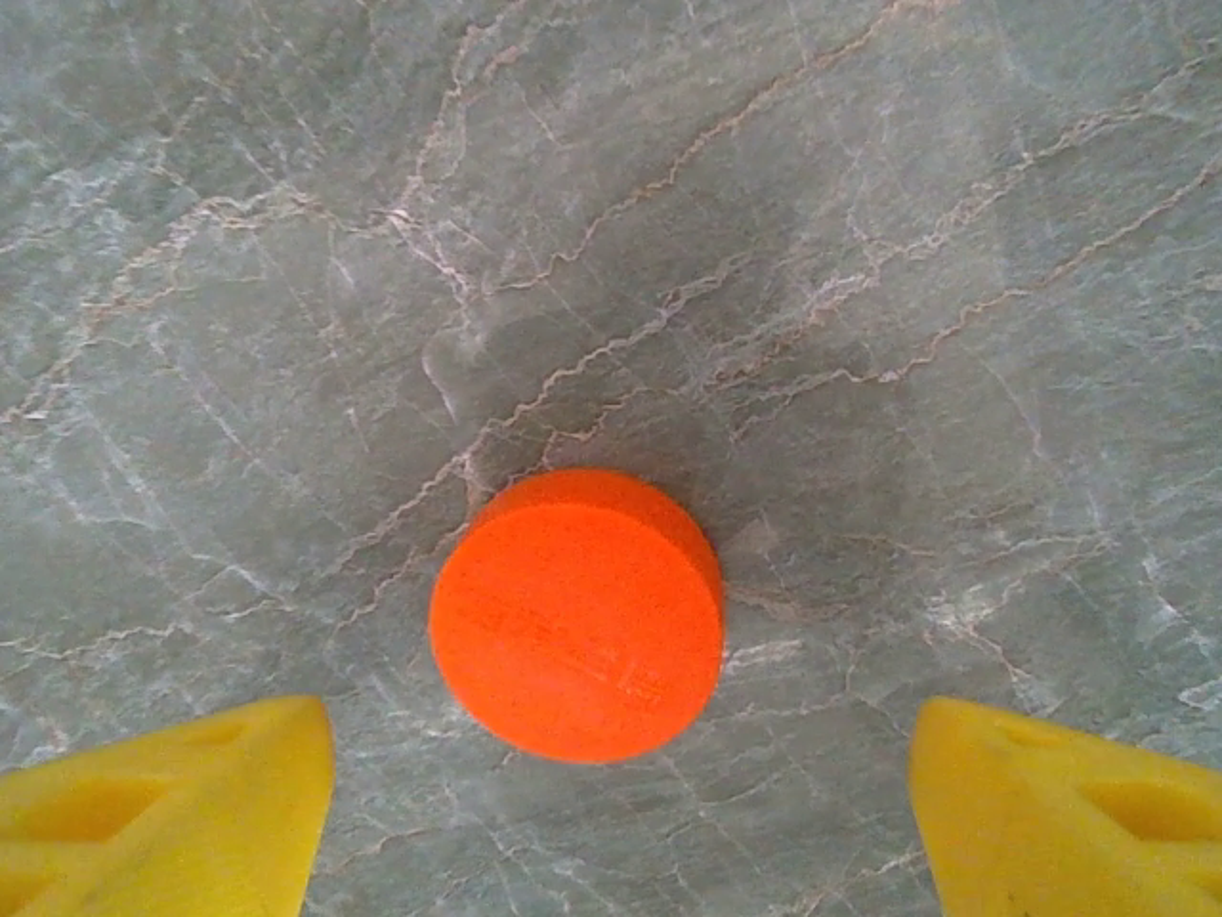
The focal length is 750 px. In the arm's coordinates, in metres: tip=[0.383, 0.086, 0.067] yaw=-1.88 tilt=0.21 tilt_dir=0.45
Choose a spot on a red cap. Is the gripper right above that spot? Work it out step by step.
Red cap: pixel (577, 616)
Going straight down, the gripper lands at: (647, 614)
Error right in the image ≈ -0.011 m
Error up in the image ≈ -0.001 m
Image right, in the arm's axes = (cos(yaw), sin(yaw)) = (cos(-1.88), sin(-1.88)) = (-0.304, -0.953)
Image up, in the arm's axes = (-sin(yaw), cos(yaw)) = (0.953, -0.304)
Move = error right · image right + error up · image up = -0.011 · (-0.304, -0.953) + (-0.001) · (0.953, -0.304) = (0.002, 0.011) m
Target = tip + move = (0.383, 0.086) + (0.002, 0.011) = (0.385, 0.097) m
Length of the move = √(0.002² + 0.011²) = 0.011 m
Lined up (within 0.02 m)? 0.011 < 0.02, so yes
